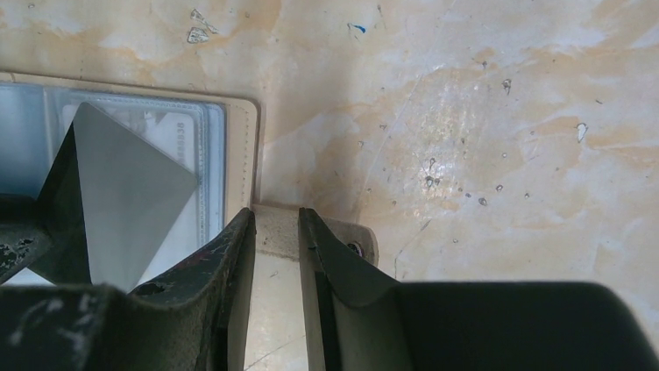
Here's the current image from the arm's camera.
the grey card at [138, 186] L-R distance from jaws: Left by 2.2 inches
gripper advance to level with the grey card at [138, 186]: 0.5 inches
